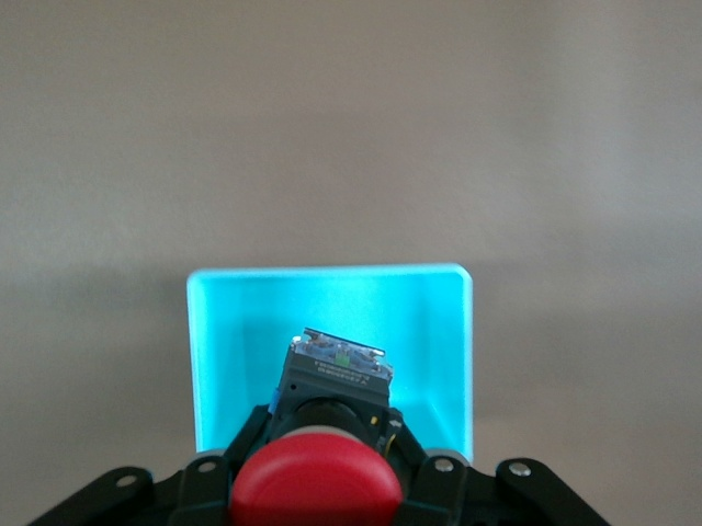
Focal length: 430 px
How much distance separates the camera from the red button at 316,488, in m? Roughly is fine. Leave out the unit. 0.09
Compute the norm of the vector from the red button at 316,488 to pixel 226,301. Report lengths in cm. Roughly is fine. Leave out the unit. 20
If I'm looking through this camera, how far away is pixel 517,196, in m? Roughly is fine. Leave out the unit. 0.28
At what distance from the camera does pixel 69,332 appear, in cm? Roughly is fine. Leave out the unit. 28
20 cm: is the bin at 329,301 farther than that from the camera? Yes.
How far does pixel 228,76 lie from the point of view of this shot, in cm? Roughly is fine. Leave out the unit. 27
